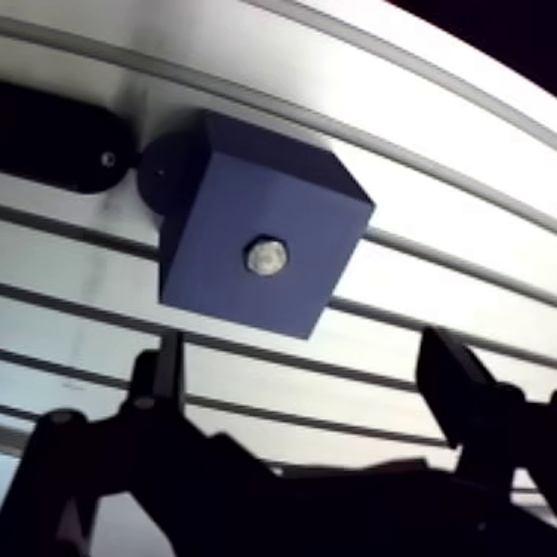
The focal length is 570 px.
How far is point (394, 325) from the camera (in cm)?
35.8
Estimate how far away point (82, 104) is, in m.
0.267
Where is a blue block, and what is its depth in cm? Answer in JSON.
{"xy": [231, 184], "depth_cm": 22.5}
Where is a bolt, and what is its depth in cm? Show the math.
Position in the image: (265, 257)
Opposite edges: (246, 258), (286, 258)
Size in the image = 286 - 246 = 40 px
Actual size ~ 1.7 cm
Depth = focal length * actual size / size in the image = 570 * 1.7 / 40 = 24.2 cm
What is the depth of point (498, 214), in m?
0.316
